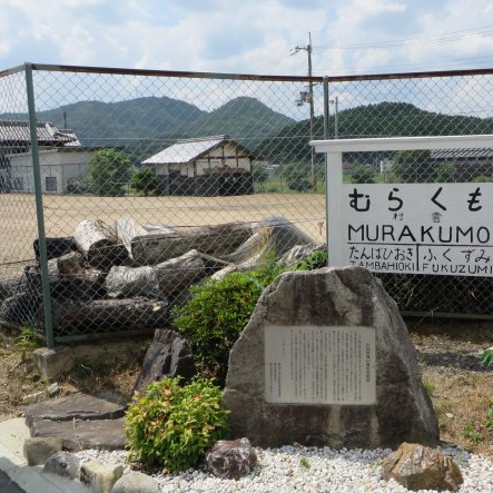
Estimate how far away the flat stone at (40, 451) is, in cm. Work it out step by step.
Endpoints: (22, 449), (62, 449)
Real span ≈ 24.0 cm
Span in pixels = 62 - 22 = 40 px
Focal length ≈ 620 px
Distance from the camera = focal length * real span / span in pixels = 620 * 24.0 / 40 = 372.0 cm
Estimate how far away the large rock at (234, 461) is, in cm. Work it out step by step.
Endpoints: (205, 459), (257, 459)
Real span ≈ 29.0 cm
Span in pixels = 257 - 205 = 52 px
Distance from the camera = focal length * real span / span in pixels = 620 * 29.0 / 52 = 345.8 cm
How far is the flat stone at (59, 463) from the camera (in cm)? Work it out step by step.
Endpoints: (44, 464), (80, 474)
Real span ≈ 22.2 cm
Span in pixels = sqrt((80 - 44)^2 + (474 - 464)^2) = 37 px
Distance from the camera = focal length * real span / span in pixels = 620 * 22.2 / 37 = 372.0 cm
